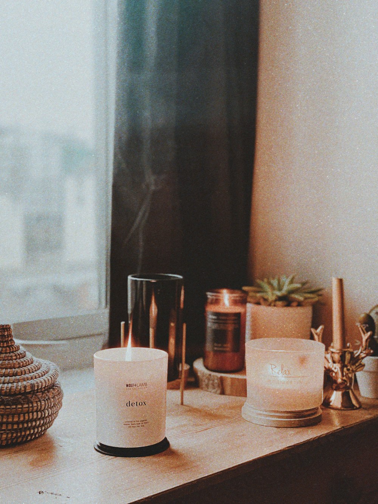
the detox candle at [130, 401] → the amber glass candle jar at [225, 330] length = 24 centimetres
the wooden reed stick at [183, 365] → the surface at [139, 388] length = 14 centimetres
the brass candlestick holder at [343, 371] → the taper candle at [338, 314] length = 7 centimetres
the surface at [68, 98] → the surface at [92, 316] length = 29 centimetres
